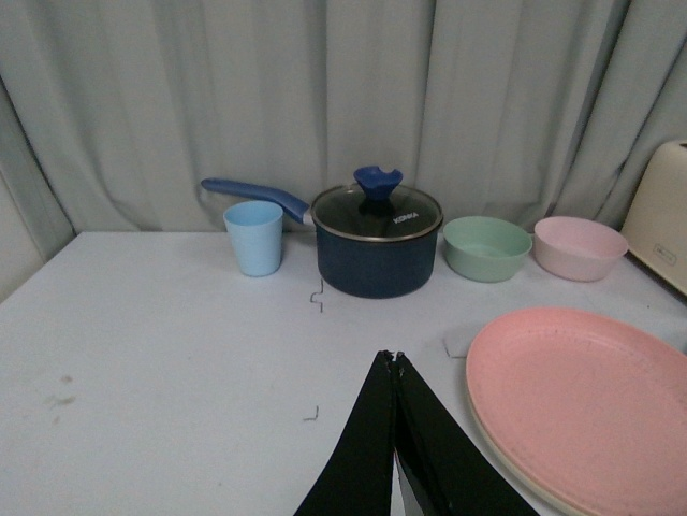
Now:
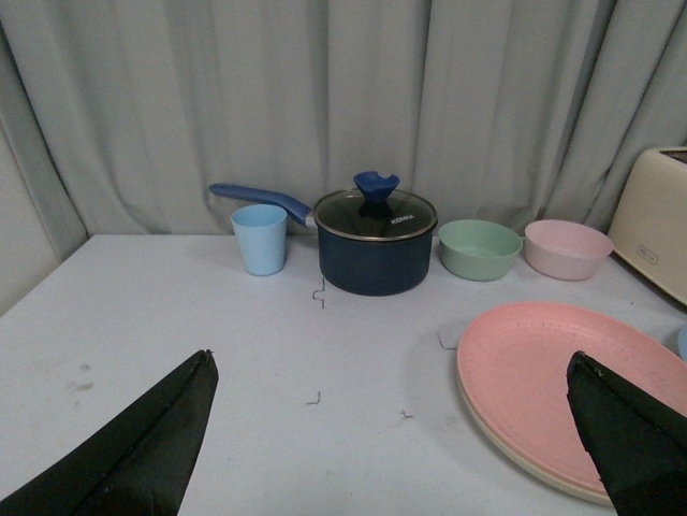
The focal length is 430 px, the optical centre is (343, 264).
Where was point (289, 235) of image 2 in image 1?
[285, 233]
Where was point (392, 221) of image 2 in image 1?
[395, 220]
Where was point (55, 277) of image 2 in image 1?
[38, 279]
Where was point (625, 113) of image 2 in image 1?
[644, 103]
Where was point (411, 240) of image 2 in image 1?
[415, 240]
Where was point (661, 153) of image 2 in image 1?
[681, 146]
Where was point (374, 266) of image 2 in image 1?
[375, 267]
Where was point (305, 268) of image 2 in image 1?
[303, 267]
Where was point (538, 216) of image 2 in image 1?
[548, 212]
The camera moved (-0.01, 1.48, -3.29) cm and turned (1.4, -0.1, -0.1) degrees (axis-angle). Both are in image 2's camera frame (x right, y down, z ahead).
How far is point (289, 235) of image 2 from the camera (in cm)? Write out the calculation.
In image 1: (285, 233)
Lens distortion: small
With the camera's turn undone = (285, 233) rotated by (-1.4, 0.1, 0.1) degrees = (286, 243)
Disparity in y = 243 − 235 = 8 px, too small to triangulate
Estimated depth ≈ 72.2 cm
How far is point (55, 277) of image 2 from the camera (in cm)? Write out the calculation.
In image 1: (38, 279)
Lens distortion: small
With the camera's turn undone = (38, 279) rotated by (-1.4, 0.1, 0.1) degrees = (39, 289)
Disparity in x = 39 − 55 = -16 px
Pixels from centre = 39 − 343 = -304 px
Depth = (focal length × move right − pixels from centre × move ahead) / disparity = (430 × (-0.01) − (-304) × (-3.29)) / (-16) = (-4.3 − 1000.16) / (-16) = -1004.46 / (-16) = 62.8 cm
